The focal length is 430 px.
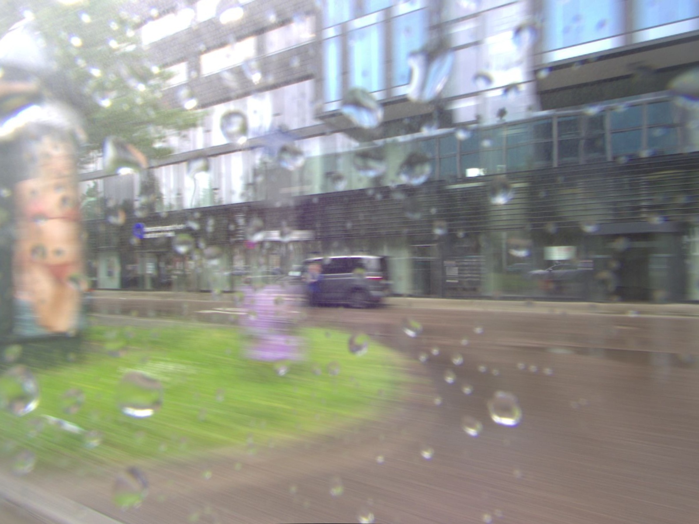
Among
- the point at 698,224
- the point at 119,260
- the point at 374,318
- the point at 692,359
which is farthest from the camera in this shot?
the point at 119,260

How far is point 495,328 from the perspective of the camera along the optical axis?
427 inches

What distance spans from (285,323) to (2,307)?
14.5 ft

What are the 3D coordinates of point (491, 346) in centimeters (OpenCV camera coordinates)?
(280, 161, 861)

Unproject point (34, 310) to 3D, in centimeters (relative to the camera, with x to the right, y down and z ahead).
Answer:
(-473, 71, 620)

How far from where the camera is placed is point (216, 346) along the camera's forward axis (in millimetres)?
6817

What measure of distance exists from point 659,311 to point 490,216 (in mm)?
6737

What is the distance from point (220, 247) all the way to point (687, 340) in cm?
2240

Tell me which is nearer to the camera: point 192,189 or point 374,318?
point 374,318

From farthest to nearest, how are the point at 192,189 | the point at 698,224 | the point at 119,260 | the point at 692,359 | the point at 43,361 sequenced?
the point at 119,260 > the point at 192,189 > the point at 698,224 > the point at 692,359 > the point at 43,361

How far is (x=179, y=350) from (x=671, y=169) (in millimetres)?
17004

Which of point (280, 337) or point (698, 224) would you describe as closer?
point (280, 337)

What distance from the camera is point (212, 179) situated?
25.8 m

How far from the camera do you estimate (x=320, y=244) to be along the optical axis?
2263 centimetres

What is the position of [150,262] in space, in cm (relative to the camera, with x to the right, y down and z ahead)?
(-1631, 1, 3445)

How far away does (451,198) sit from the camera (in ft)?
61.4

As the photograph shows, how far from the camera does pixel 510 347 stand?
27.7 feet

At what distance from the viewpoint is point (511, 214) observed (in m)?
17.5

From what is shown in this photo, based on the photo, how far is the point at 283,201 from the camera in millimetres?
5277

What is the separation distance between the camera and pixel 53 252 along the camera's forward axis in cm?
639

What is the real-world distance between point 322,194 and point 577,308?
40.9ft

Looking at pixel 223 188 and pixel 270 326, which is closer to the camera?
pixel 270 326

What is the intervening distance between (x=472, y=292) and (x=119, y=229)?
81.0 ft
